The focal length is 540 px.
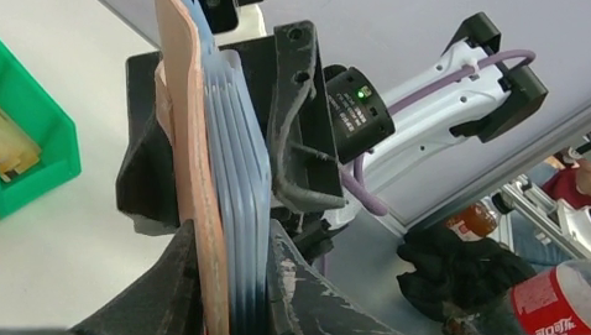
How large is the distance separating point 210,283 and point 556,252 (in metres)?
1.549

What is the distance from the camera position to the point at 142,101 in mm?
266

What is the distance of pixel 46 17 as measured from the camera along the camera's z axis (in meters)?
0.752

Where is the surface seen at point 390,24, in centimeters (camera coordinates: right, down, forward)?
(14.5, -22.4, 85.0)

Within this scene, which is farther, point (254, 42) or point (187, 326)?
point (254, 42)

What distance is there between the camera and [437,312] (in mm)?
922

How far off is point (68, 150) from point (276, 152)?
0.462 m

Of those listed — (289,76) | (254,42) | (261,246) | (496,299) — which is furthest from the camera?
(496,299)

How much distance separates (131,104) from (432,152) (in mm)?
392

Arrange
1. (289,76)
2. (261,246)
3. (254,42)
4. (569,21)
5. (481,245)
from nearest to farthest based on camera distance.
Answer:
1. (261,246)
2. (289,76)
3. (254,42)
4. (569,21)
5. (481,245)

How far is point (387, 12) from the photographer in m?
0.840

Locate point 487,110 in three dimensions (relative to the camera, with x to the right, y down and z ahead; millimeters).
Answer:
(170, -51, 496)

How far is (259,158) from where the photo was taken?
0.123 m

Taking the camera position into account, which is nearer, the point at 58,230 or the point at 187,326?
the point at 187,326

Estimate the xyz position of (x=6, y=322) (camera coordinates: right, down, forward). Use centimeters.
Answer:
(-28.0, 15.0, 49.3)

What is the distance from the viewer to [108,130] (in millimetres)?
710

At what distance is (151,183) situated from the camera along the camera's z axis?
0.225 m

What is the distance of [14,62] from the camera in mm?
577

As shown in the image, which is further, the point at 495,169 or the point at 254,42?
the point at 495,169

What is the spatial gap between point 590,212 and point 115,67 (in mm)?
1338

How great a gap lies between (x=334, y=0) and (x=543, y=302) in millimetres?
538

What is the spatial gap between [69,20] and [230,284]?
2.633 feet

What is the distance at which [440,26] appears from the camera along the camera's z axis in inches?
32.82
